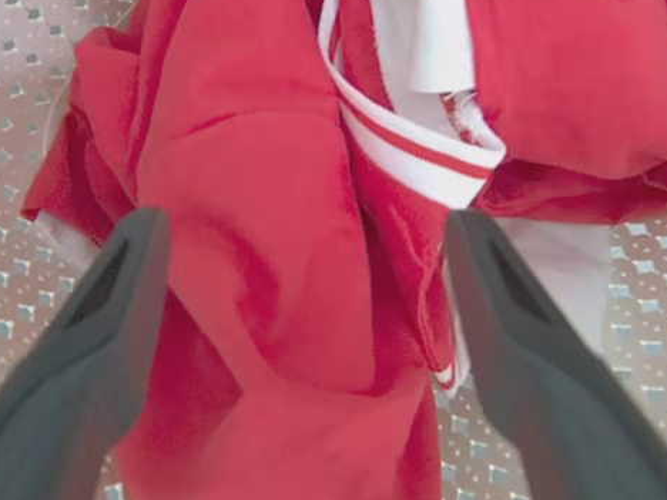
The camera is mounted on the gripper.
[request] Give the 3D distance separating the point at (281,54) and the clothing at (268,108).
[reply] 14 mm.
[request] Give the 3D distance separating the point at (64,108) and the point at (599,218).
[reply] 196 mm.
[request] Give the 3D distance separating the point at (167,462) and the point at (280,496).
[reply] 24 mm.
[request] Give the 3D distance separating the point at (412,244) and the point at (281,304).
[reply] 35 mm.
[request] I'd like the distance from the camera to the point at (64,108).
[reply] 249 mm.
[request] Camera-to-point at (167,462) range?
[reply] 139 mm.
